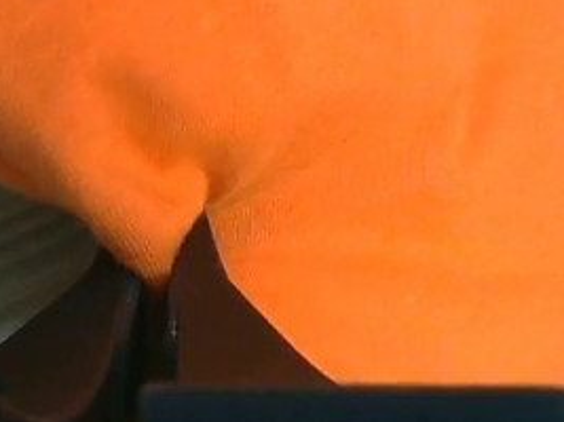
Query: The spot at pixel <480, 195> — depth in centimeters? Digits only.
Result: 19.1
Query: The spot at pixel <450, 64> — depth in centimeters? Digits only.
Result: 17.3
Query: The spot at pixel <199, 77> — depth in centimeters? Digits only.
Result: 12.9
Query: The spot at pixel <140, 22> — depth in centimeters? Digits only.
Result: 12.2
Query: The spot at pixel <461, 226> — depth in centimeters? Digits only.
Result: 19.0
